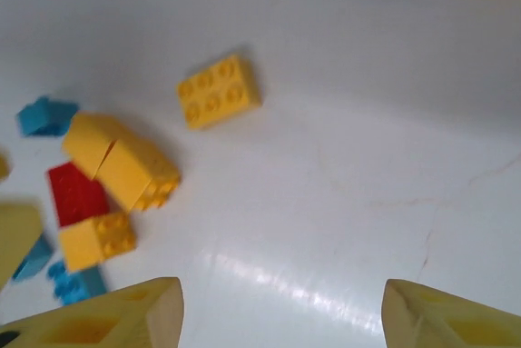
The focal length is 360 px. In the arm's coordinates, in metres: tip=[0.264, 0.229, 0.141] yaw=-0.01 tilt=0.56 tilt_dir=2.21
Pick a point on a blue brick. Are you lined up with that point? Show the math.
Blue brick: at (83, 285)
Spot straight below the gripper: (357, 218)
Offset right in the image ≈ -0.207 m
Offset up in the image ≈ -0.064 m
Image right, in the arm's axes = (cos(yaw), sin(yaw)) = (cos(-0.01), sin(-0.01)) = (1.000, -0.010)
Image up, in the arm's axes = (-sin(yaw), cos(yaw)) = (0.010, 1.000)
Move = offset right × image right + offset up × image up = -0.207 × (1.000, -0.010) + (-0.064) × (0.010, 1.000) = (-0.208, -0.062) m
New position = tip + move = (0.264, 0.229) + (-0.208, -0.062) = (0.056, 0.167) m
Length of the move = √((-0.208)² + (-0.062)²) = 0.217 m
Lined up (within 0.02 m)? 0.217 ≥ 0.02, so no
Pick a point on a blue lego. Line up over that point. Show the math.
Blue lego: at (46, 117)
Spot straight below the gripper: (357, 218)
Offset right in the image ≈ -0.225 m
Offset up in the image ≈ 0.065 m
Image right, in the arm's axes = (cos(yaw), sin(yaw)) = (cos(-0.01), sin(-0.01)) = (1.000, -0.010)
Image up, in the arm's axes = (-sin(yaw), cos(yaw)) = (0.010, 1.000)
Move = offset right × image right + offset up × image up = -0.225 × (1.000, -0.010) + 0.065 × (0.010, 1.000) = (-0.224, 0.067) m
New position = tip + move = (0.264, 0.229) + (-0.224, 0.067) = (0.040, 0.296) m
Length of the move = √((-0.224)² + 0.067²) = 0.234 m
Lined up to begin with (within 0.02 m)? 0.234 ≥ 0.02, so no
